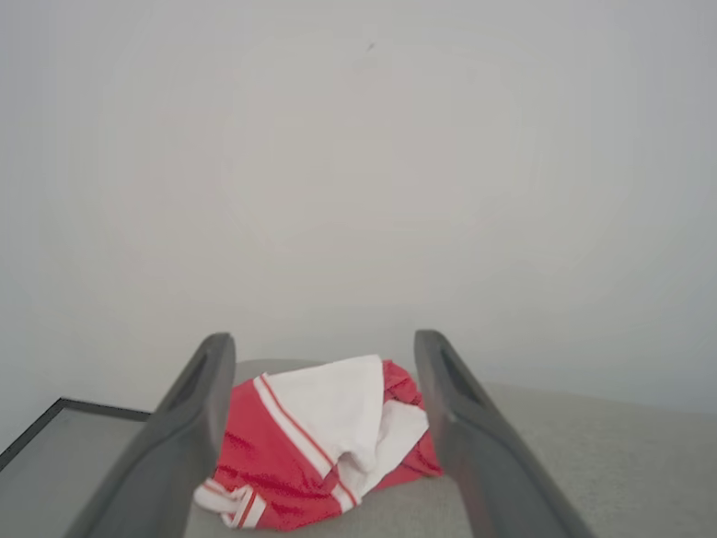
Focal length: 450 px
The spot at pixel (664, 336) vs the spot at pixel (267, 497): how much deeper into the scene is the first?
(a) 136.3 centimetres
(b) 32.3 centimetres
(c) 15.7 centimetres
(d) 66.3 centimetres

b

Please estimate how far the spot at pixel (80, 64) lies from the garment at (296, 448).
(a) 107.2 centimetres
(b) 52.9 centimetres
(c) 75.3 centimetres
(d) 152.7 centimetres

b

Quick one: depth of the garment at (296, 448)?
(a) 24.3 centimetres
(b) 47.9 centimetres
(c) 34.1 centimetres
(d) 17.3 centimetres

c

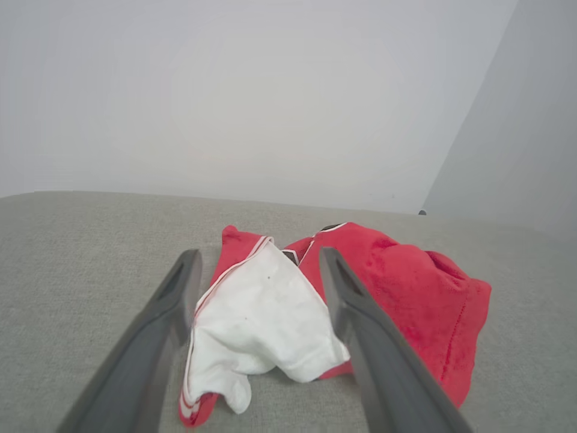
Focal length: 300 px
The spot at pixel (35, 78) vs the spot at pixel (268, 391): how much deeper into the scene is the first?
(a) 24.6 centimetres
(b) 37.6 centimetres

a

Please estimate how far the white sleeve at (259, 316) lies from the spot at pixel (279, 74).
(a) 155.2 centimetres
(b) 49.6 centimetres
(c) 28.0 centimetres
(d) 87.7 centimetres

b

Quick one: depth of the spot at pixel (279, 74)?
(a) 56.6 centimetres
(b) 32.0 centimetres

a

